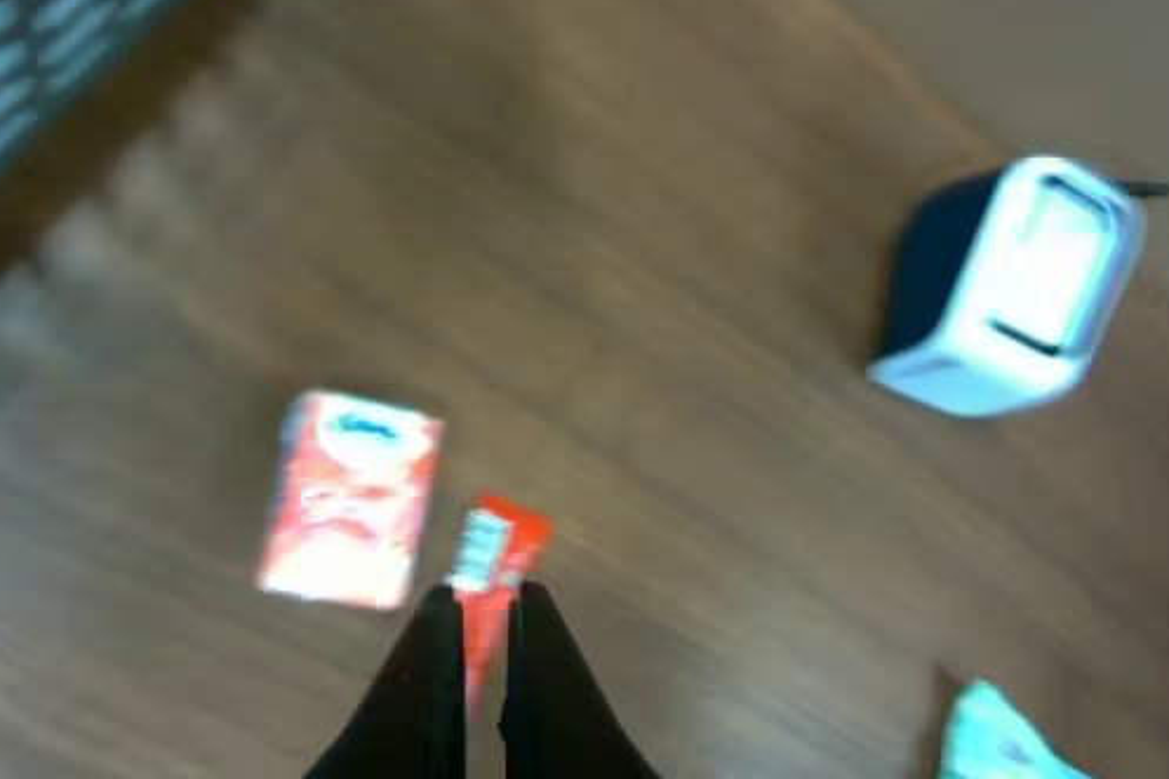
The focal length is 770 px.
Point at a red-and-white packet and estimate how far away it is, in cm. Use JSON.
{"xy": [361, 441], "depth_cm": 29.1}
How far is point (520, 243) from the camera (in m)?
0.36
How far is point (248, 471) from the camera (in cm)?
30.1
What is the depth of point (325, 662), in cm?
30.1
